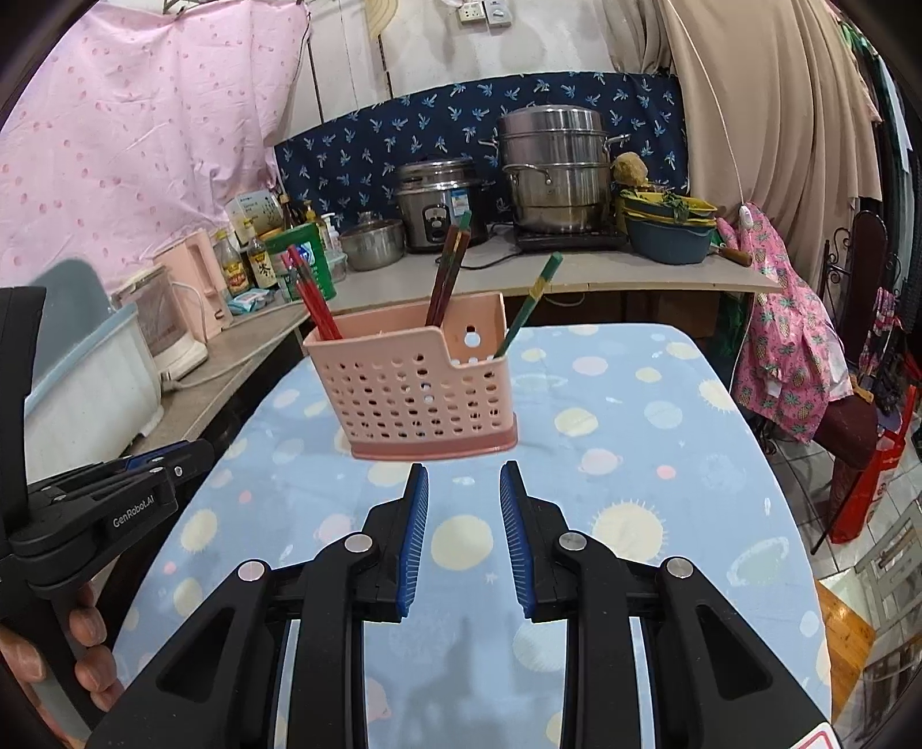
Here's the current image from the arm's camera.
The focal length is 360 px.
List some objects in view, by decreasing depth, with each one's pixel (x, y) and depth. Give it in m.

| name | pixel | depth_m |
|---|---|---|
| sauce bottle | [264, 275] | 0.915 |
| sauce bottle | [232, 265] | 0.879 |
| silver cooking pot | [374, 243] | 0.874 |
| silver rice cooker | [431, 195] | 0.830 |
| silver cooking pot | [571, 197] | 0.716 |
| green box | [308, 241] | 0.667 |
| stainless steel steamer pot | [556, 159] | 0.665 |
| blue plastic basin | [662, 243] | 0.647 |
| pink plastic basket | [398, 388] | 0.319 |
| chopsticks | [317, 307] | 0.312 |
| chopsticks | [458, 238] | 0.290 |
| chopsticks | [554, 262] | 0.219 |

